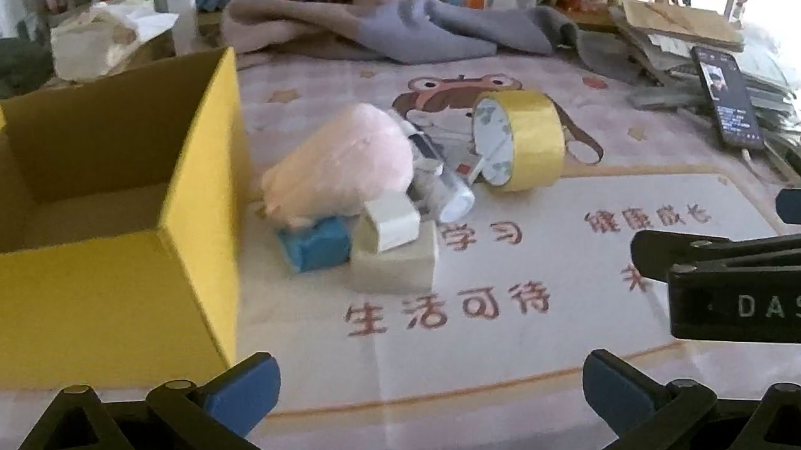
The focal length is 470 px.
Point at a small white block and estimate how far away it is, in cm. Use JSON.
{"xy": [390, 220], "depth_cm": 27.9}
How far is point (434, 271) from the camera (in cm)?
31.9
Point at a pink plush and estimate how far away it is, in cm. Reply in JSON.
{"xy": [343, 167], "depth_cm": 29.5}
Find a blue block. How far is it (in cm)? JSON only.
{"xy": [313, 243], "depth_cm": 29.9}
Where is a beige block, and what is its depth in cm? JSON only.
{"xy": [393, 261], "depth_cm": 28.8}
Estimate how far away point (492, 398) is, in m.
0.252
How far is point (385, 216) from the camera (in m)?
0.279
